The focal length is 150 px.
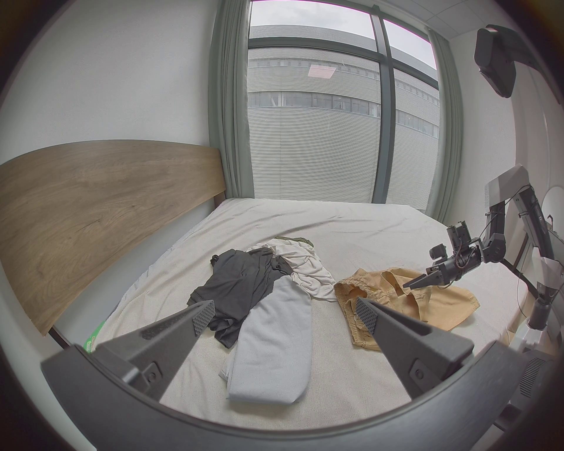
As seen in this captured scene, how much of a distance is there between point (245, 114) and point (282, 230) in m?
1.069

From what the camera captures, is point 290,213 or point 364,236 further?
point 290,213

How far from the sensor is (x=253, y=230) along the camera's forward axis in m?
0.793

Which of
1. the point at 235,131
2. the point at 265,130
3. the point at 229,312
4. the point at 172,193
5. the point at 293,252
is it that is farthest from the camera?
the point at 265,130

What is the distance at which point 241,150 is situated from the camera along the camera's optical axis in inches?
47.99

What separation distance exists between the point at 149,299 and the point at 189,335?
449mm

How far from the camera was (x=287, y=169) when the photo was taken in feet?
4.760

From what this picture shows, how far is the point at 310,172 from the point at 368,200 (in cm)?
75.0

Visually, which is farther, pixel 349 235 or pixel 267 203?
pixel 267 203

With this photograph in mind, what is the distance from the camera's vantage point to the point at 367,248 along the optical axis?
63.6cm

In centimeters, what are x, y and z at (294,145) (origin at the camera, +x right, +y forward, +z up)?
(12.3, 136.8, 77.3)

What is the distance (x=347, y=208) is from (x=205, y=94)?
5.168 feet

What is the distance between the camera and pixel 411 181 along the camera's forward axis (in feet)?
4.491

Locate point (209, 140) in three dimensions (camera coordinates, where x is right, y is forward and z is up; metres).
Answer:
(-0.653, 1.192, 0.770)

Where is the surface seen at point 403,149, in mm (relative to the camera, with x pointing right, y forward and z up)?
(1301, 1250, 811)

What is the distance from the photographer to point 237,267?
46.8 cm

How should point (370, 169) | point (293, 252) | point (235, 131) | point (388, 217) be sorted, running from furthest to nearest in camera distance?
point (370, 169)
point (235, 131)
point (388, 217)
point (293, 252)

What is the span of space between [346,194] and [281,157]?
0.776 meters

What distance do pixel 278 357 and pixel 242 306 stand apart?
0.147m

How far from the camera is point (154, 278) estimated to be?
39.9 centimetres

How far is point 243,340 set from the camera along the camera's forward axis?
0.261 meters

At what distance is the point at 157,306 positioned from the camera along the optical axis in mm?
317
